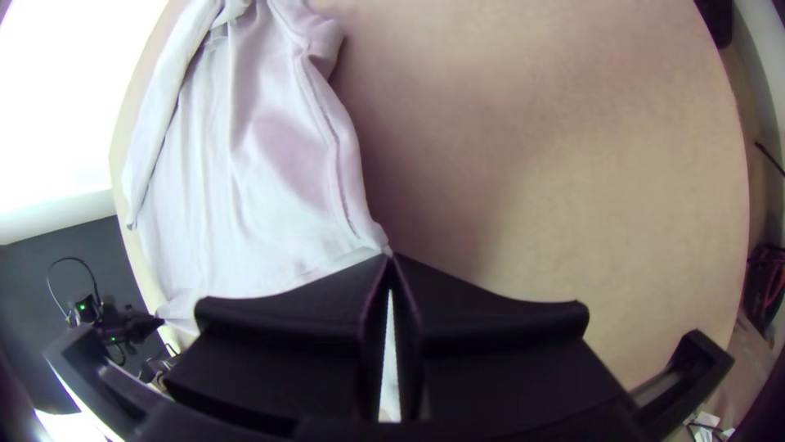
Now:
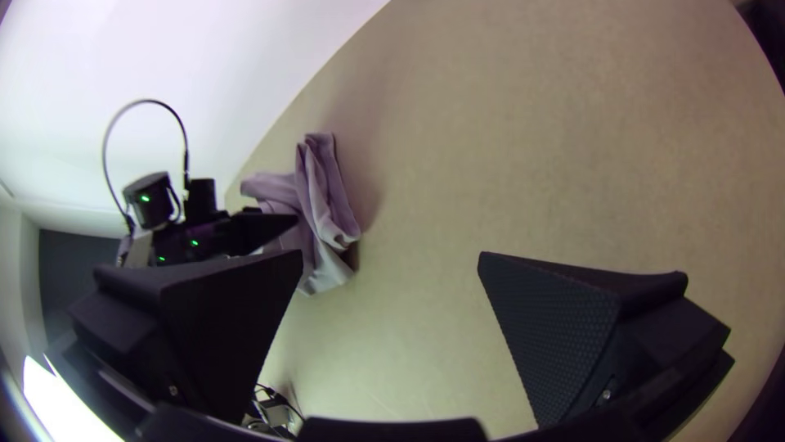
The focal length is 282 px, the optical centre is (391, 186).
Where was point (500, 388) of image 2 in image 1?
hidden
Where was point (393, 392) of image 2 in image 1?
hidden
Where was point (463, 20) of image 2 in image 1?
out of view
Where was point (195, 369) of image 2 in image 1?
on the gripper
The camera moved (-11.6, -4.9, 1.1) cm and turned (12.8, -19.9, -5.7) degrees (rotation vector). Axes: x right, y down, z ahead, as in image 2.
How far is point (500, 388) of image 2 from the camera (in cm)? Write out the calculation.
In image 1: hidden, so can't triangulate
Depth ≈ 19.4 cm
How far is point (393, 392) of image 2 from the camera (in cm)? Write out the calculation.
In image 1: hidden, so can't triangulate
Depth ≈ 28.0 cm
